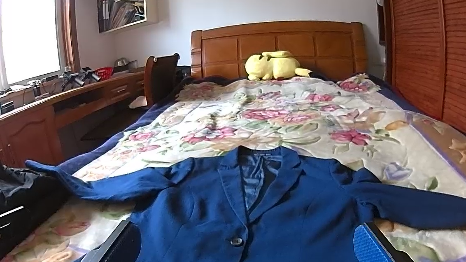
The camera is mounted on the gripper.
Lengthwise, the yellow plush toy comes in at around 1.2 ft.
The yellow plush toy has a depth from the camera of 5.5 ft.
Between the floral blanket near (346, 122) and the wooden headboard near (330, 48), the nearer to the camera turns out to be the floral blanket.
